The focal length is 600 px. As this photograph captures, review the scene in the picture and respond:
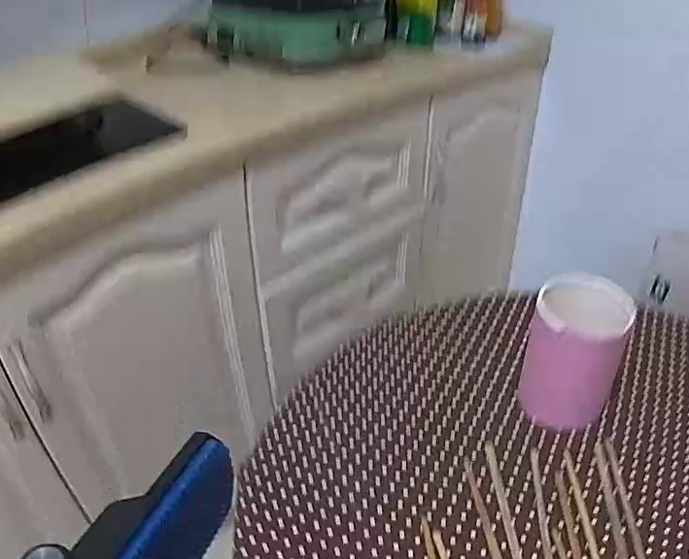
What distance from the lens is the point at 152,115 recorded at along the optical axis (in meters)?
0.852

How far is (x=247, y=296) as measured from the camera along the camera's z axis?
927 millimetres

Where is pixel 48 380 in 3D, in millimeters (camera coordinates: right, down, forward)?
(-393, 129, 710)

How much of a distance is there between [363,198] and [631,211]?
663 millimetres

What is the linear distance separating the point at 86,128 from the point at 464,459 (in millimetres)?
709

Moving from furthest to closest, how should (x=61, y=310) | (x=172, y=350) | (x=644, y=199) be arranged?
1. (x=644, y=199)
2. (x=172, y=350)
3. (x=61, y=310)

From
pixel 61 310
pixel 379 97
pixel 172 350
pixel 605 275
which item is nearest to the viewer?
pixel 61 310

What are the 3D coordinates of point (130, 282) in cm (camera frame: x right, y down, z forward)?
(-28.2, 0.5, 75.3)

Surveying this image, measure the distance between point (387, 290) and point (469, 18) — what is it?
617 millimetres

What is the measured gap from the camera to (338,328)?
3.741 ft

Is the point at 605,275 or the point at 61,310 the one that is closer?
the point at 61,310

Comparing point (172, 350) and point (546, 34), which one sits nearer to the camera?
point (172, 350)

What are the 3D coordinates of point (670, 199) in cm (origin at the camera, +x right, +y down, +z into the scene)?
(71.0, -17.9, 117.4)

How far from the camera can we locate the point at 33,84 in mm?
792

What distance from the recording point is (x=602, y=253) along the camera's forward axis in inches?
53.73

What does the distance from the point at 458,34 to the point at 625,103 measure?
1.311 feet

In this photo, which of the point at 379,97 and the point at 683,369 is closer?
the point at 683,369

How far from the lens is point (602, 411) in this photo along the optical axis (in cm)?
48.7

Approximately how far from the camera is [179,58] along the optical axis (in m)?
1.127

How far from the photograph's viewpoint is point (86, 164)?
2.378 ft

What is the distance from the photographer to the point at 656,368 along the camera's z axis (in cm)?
53.3

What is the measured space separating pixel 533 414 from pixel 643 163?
0.933 metres

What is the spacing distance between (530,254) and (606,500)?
1.188 m
